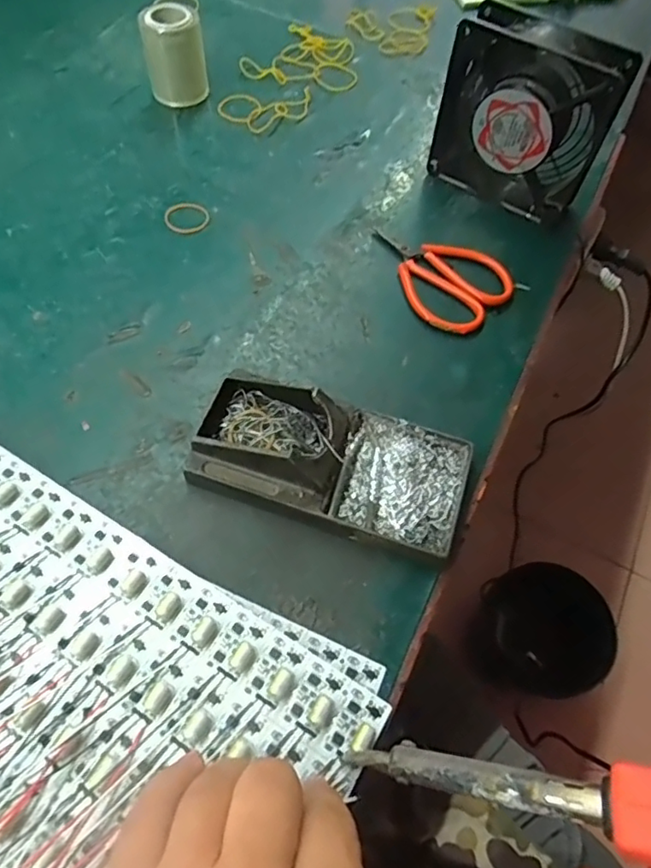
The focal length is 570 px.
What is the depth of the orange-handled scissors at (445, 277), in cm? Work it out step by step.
Edge pixels: (374, 232), (513, 297)
Physical size across the view ≈ 11.5 cm
Size in the image = √((513 - 374)² + (297 - 232)²) = 153 px
Distance from the camera = focal length × physical size / size in the image = 570 × 11.5 / 153 = 42.8 cm
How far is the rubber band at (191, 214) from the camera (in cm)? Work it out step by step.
Edge pixels: (163, 219), (210, 219)
Physical size across the view ≈ 3.7 cm
Size in the image = 210 - 163 = 47 px
Distance from the camera = focal length × physical size / size in the image = 570 × 3.7 / 47 = 44.9 cm
